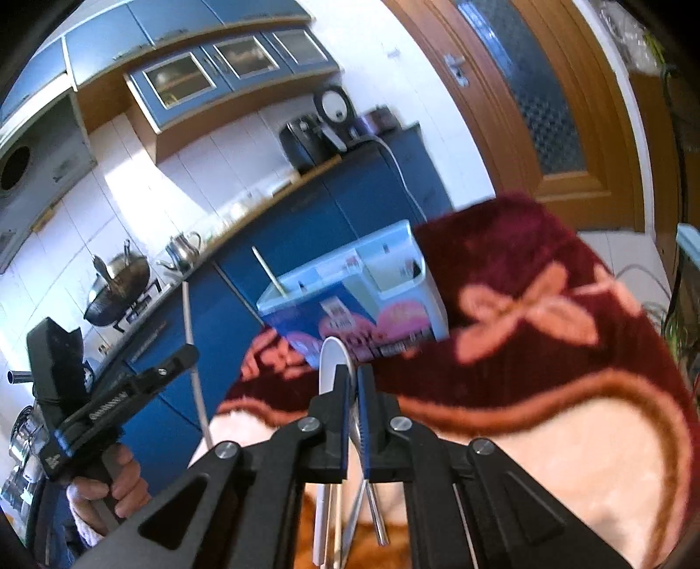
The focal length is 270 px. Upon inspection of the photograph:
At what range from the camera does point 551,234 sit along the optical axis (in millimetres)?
268

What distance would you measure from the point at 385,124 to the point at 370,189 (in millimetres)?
473

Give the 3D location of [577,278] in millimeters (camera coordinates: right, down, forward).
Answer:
(249, -28, 215)

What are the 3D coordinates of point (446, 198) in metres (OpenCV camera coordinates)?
(0.547, -0.607, 1.388)

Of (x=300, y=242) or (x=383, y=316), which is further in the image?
(x=300, y=242)

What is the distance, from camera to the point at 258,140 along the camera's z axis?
3.858 ft

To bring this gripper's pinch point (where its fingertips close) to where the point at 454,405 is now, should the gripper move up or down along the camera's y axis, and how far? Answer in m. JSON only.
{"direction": "down", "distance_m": 0.047}

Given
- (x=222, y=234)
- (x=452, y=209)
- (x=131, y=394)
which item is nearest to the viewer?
(x=131, y=394)

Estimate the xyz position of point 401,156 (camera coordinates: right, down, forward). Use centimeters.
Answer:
(24.3, -70.6, 113.7)

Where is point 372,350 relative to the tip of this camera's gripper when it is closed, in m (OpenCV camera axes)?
(0.023, 0.014, 0.160)

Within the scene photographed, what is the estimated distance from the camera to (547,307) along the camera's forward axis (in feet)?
0.672

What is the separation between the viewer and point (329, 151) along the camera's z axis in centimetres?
107.5

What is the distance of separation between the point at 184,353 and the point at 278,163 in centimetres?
136.4

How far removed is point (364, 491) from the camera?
17.4 cm

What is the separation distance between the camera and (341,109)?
124.7cm

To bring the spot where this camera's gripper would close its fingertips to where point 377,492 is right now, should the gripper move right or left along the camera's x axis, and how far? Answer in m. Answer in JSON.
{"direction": "right", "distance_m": 0.019}

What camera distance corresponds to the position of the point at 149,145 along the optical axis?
0.750 meters

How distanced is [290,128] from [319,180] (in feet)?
1.359

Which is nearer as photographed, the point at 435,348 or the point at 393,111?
the point at 435,348

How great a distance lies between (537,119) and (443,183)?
2.264 ft

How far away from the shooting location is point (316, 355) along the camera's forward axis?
0.318 metres

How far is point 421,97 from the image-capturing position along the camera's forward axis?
1.046m

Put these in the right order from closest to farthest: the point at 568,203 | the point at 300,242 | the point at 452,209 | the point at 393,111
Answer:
the point at 300,242, the point at 568,203, the point at 393,111, the point at 452,209

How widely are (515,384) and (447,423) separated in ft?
0.206

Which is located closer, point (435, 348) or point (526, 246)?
point (435, 348)

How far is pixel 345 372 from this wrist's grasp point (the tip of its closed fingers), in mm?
17

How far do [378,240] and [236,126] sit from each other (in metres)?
1.339
